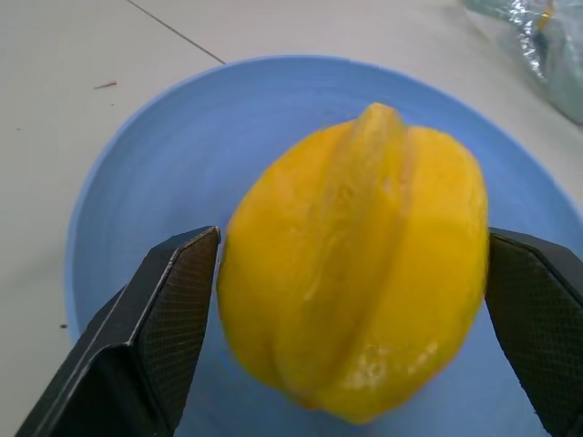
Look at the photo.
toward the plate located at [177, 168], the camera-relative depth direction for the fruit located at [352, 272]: farther
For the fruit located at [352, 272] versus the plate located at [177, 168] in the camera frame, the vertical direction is down.
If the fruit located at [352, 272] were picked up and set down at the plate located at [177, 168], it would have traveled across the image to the left.
